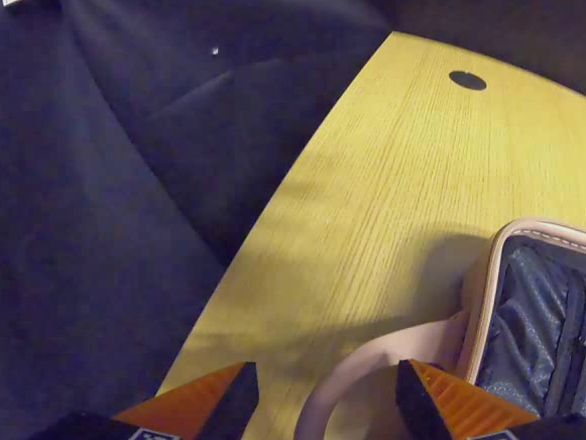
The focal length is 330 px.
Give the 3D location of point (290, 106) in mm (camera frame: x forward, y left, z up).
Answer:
(510, 7, 215)

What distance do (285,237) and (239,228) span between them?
1.129ft

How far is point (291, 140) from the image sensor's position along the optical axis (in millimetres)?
545

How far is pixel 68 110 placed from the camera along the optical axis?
31.5 cm

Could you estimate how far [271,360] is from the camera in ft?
0.609

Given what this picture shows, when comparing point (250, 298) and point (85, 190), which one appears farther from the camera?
point (85, 190)

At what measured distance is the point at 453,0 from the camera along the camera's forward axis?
335mm

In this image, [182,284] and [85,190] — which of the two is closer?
[85,190]

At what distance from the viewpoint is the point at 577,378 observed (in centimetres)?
12.2

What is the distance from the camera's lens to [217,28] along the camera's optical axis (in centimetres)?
38.2

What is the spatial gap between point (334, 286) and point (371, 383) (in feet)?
0.259

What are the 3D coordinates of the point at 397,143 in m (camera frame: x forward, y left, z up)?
(0.291, -0.100, 0.084)

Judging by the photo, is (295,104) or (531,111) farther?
(295,104)

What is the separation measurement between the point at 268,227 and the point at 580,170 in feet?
1.181

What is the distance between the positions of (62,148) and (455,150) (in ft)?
1.468

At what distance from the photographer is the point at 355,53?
0.497 m

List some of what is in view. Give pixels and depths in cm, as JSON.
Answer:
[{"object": "wooden table", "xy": [414, 176], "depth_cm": 26.6}, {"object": "pink suitcase", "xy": [493, 277], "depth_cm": 15.1}]

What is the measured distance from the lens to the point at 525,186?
25.3cm
